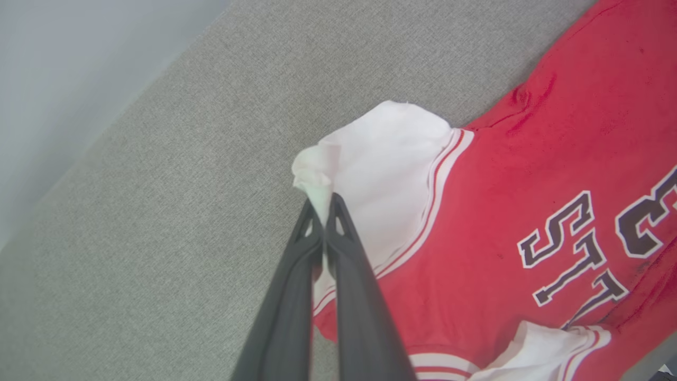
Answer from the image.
1. depth from camera for point (238, 102)
Measure in meters.
0.225 m
2. How much is the distance from point (303, 48) to point (559, 314)? Measure in meters.
0.297 m
3. the camera and point (559, 314) less than 0.1 m apart? Write 1 for yes and 0 for no.
0
4. I'd like the distance from the camera to point (303, 48). Measure in meters.
0.223 m
5. Depth reading at point (510, 357)? Measure in meters.
0.174 m
6. What distance separates point (510, 357) from point (238, 102)? Measure in meters.
0.288 m
7. what depth is point (423, 359) at
Measure in meters.
0.186 m
